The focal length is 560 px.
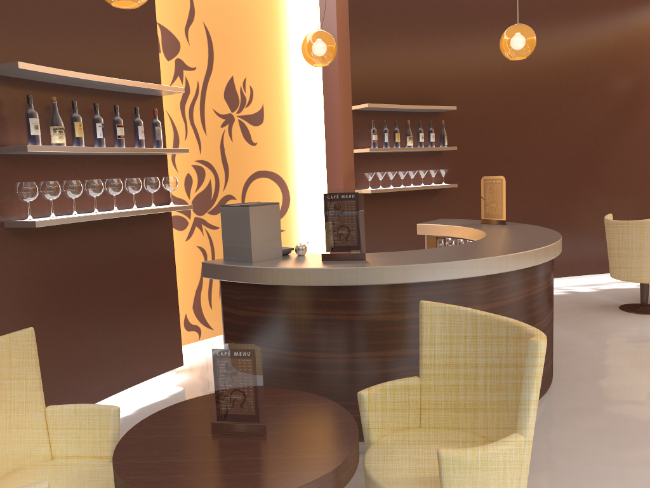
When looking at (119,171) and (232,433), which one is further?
(119,171)

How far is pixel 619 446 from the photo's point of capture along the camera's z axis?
10.5ft

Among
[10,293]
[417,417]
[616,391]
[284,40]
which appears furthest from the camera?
[284,40]

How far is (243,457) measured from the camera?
1.89 meters

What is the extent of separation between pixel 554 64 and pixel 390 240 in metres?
3.15

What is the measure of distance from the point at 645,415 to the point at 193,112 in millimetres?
4437

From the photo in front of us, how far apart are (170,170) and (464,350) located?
3662 millimetres

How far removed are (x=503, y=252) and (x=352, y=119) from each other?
9.89ft

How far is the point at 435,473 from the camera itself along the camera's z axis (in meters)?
2.13

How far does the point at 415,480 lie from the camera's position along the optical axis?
2.09 metres

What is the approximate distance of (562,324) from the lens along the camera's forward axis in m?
5.63

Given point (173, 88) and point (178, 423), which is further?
point (173, 88)

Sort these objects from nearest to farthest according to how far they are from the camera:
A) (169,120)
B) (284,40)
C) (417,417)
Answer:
(417,417) → (169,120) → (284,40)

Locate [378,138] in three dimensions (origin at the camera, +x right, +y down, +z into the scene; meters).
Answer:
(0.57, -1.15, 6.10)

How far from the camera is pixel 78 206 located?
3.73 m

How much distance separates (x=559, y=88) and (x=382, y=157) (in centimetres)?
270

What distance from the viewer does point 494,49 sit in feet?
22.2

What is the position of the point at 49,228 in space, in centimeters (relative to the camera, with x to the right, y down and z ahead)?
(-173, -10, 353)

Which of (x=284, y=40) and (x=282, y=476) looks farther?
(x=284, y=40)

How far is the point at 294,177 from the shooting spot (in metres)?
6.36

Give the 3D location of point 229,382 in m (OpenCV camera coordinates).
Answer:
(-0.35, 0.50, 2.05)

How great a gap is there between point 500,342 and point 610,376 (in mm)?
2443

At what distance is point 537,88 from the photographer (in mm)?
7012
